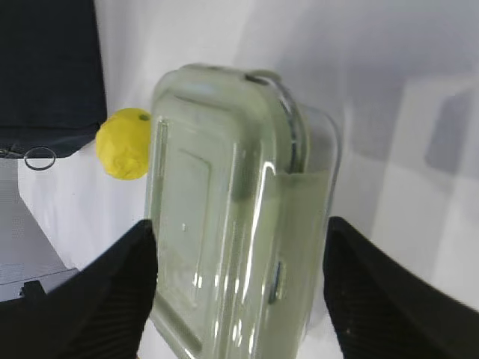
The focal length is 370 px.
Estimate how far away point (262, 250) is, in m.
0.144
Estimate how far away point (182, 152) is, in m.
0.182
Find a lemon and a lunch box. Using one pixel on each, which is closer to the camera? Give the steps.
Lemon: at (124, 144), depth ≈ 28.5 cm
Lunch box: at (233, 209), depth ≈ 15.3 cm
Depths: 15.3 < 28.5
Closer: lunch box
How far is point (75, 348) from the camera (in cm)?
6.3
